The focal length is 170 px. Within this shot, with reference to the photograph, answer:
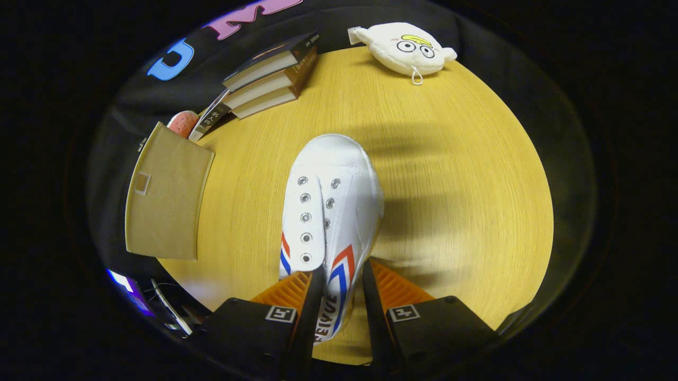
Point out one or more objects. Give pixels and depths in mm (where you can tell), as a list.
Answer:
- white plush toy [405, 47]
- wooden table [456, 174]: 149 mm
- tan fabric storage box [167, 196]
- white canvas shoe [331, 201]: 129 mm

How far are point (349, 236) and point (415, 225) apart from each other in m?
0.066

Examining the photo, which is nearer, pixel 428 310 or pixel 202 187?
pixel 428 310

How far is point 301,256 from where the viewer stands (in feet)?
0.398

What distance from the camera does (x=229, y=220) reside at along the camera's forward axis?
0.753 feet

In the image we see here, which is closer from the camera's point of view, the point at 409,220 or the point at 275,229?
the point at 409,220

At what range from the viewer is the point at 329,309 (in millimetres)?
107

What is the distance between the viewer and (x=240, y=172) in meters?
0.259

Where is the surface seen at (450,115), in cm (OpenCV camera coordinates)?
(14.2, -12.4, 17.4)

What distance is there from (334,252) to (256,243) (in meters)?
0.134

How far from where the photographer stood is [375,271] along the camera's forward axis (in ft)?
0.394

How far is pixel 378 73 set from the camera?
0.824 feet

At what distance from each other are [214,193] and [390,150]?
31.8cm

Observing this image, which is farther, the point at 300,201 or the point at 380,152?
the point at 380,152

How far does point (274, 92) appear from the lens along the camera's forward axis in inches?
9.84

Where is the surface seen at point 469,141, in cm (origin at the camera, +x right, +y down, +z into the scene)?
(14.6, -7.5, 15.4)

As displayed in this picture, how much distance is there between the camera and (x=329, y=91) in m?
0.263

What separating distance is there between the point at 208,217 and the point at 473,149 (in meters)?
0.431
